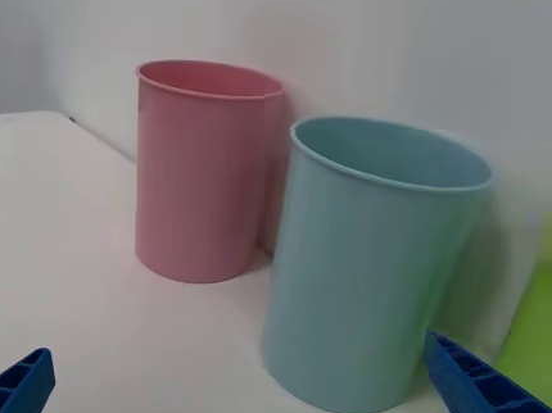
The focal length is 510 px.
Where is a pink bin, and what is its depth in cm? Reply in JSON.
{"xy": [204, 172], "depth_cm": 52.1}
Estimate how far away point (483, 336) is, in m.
0.47
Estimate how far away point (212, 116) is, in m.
0.49
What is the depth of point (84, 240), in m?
0.64
